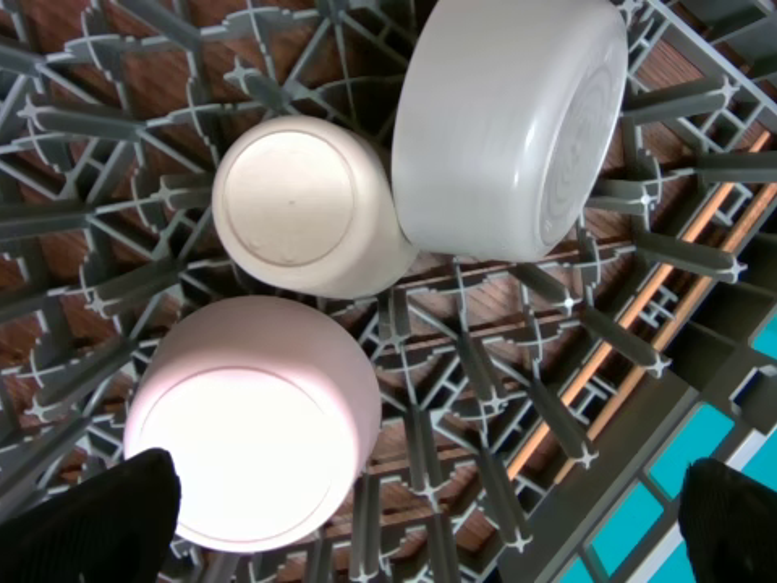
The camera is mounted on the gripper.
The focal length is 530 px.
### how much to nudge the hand left or right for the bowl @ (518,67)
I need it in cm.
2.7 centimetres right

### Please tell me the depth of the bowl @ (518,67) as seen from the camera. I need it in cm.
16.0 centimetres

### The bowl @ (518,67): does the gripper go up or down in its camera picture to point straight at it?
up

